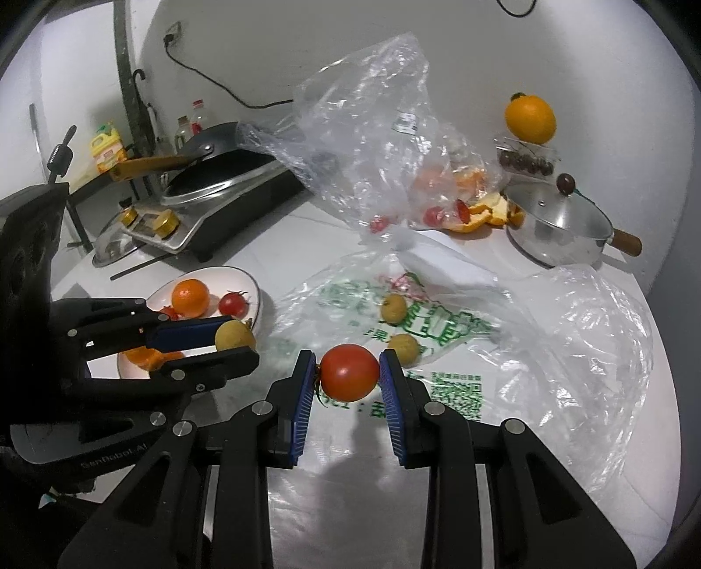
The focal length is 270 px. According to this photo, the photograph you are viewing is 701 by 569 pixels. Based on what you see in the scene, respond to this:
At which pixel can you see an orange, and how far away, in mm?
(530, 119), 298 mm

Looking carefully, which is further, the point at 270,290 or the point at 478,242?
the point at 478,242

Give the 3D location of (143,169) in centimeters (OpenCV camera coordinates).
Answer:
(-29.8, -17.1, 28.4)

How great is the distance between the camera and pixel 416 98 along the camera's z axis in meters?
0.281

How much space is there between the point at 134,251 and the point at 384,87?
57.9cm

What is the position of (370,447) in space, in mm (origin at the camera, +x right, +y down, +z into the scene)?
(16, 111, 160)

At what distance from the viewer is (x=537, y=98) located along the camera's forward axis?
283 mm

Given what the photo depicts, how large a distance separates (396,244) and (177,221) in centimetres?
28.8

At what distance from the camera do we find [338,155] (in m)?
0.327

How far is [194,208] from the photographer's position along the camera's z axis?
334 mm

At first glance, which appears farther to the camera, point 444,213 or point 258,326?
point 444,213

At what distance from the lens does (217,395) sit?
197 millimetres

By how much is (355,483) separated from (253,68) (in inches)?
34.17

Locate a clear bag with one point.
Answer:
(386, 145)

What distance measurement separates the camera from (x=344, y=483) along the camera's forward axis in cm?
14.1

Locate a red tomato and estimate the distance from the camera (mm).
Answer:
(349, 372), 112 mm

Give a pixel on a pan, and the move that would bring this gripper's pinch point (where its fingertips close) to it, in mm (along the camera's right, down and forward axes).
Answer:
[219, 165], offset (-237, -261, 295)

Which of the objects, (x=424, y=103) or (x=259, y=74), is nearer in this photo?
(x=424, y=103)

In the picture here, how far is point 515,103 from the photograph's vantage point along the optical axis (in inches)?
12.23

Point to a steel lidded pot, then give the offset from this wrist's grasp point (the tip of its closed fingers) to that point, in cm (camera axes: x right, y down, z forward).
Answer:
(557, 228), offset (24.1, -10.3, 10.5)

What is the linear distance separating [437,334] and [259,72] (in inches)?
30.18

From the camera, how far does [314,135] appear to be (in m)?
0.306
